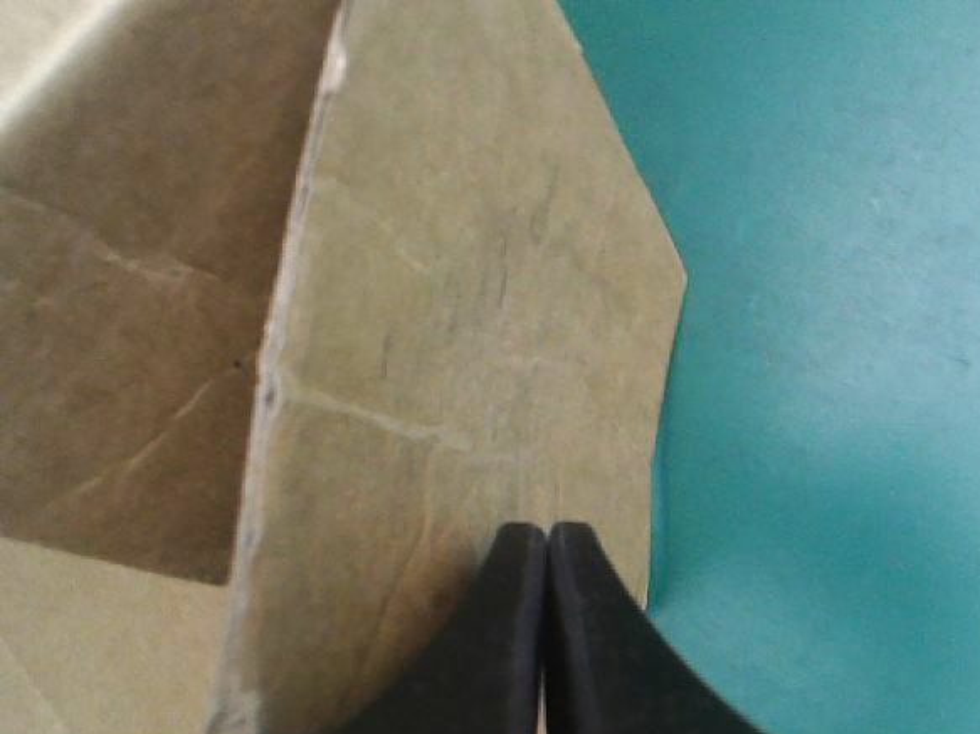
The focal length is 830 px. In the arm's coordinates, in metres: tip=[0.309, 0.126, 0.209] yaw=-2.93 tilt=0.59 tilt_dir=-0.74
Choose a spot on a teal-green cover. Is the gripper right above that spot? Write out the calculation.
Teal-green cover: at (858, 163)
Spot straight below the gripper: (700, 522)
Offset right in the image ≈ 0.045 m
Offset up in the image ≈ 0.103 m
Image right, in the arm's axes = (cos(yaw), sin(yaw)) = (cos(-2.93), sin(-2.93)) = (-0.978, -0.210)
Image up, in the arm's axes = (-sin(yaw), cos(yaw)) = (0.210, -0.978)
Move = offset right · image right + offset up · image up = 0.045 · (-0.978, -0.210) + 0.103 · (0.210, -0.978) = (-0.022, -0.110) m
Goal = tip + move = (0.309, 0.126) + (-0.022, -0.110) = (0.287, 0.016) m
Length of the move = √((-0.022)² + (-0.110)²) = 0.112 m
Lined up (within 0.02 m)? 0.112 ≥ 0.02, so no
